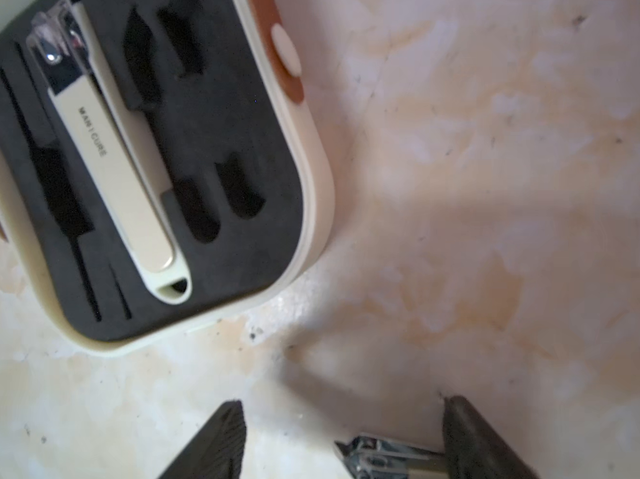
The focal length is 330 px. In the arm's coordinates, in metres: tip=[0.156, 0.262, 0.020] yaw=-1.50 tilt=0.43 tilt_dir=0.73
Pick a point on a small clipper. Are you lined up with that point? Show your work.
Small clipper: pixel (390, 470)
Going straight down, the gripper lands at: (350, 402)
Gap right in the picture ≈ 0.014 m
Gap up in the picture ≈ -0.013 m
Picture right, in the arm's axes = (cos(yaw), sin(yaw)) = (cos(-1.50), sin(-1.50)) = (0.071, -0.997)
Picture up, in the arm's axes = (-sin(yaw), cos(yaw)) = (0.997, 0.071)
Move = gap right * picture right + gap up * picture up = 0.014 * (0.071, -0.997) + (-0.013) * (0.997, 0.071) = (-0.012, -0.015) m
Goal = tip + move = (0.156, 0.262) + (-0.012, -0.015) = (0.144, 0.247) m
Length of the move = sqrt((-0.012)^2 + (-0.015)^2) = 0.019 m
Lined up (within 0.02 m)? 0.019 < 0.02, so yes
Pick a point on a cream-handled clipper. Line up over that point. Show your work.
Cream-handled clipper: pixel (110, 159)
Going straight down, the gripper lands at: (350, 402)
Gap right in the picture ≈ -0.069 m
Gap up in the picture ≈ 0.073 m
Picture right, in the arm's axes = (cos(yaw), sin(yaw)) = (cos(-1.50), sin(-1.50)) = (0.071, -0.997)
Picture up, in the arm's axes = (-sin(yaw), cos(yaw)) = (0.997, 0.071)
Move = gap right * picture right + gap up * picture up = -0.069 * (0.071, -0.997) + 0.073 * (0.997, 0.071) = (0.068, 0.074) m
Goal = tip + move = (0.156, 0.262) + (0.068, 0.074) = (0.224, 0.336) m
Length of the move = sqrt(0.068^2 + 0.074^2) = 0.100 m
Lined up before moving (within 0.02 m)? 0.100 >= 0.02, so no
